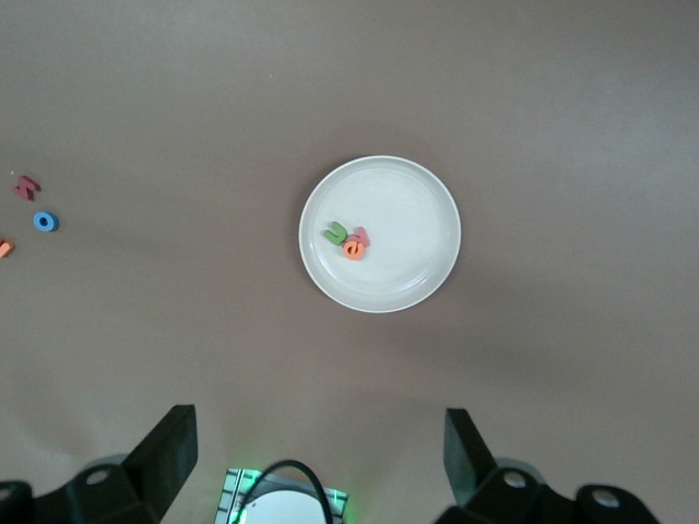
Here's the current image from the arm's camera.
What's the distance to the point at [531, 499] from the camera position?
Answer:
9.7 cm
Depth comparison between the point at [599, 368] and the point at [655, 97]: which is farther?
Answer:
The point at [599, 368]
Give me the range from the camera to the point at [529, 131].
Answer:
50.2 cm
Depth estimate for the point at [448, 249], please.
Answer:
52.9 cm
